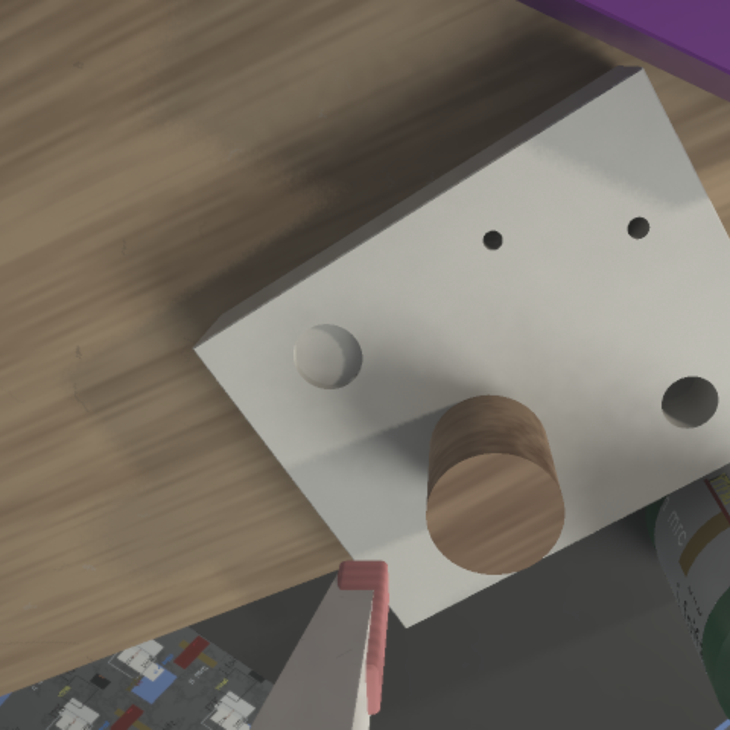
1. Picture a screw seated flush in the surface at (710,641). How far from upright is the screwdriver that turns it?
90 degrees
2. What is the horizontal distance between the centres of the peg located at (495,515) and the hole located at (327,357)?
2.3 inches
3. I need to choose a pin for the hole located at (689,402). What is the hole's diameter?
0.7 inches
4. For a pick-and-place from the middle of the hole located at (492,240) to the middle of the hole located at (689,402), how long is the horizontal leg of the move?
3.1 inches
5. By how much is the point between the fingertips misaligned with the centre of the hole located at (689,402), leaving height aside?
1.9 inches
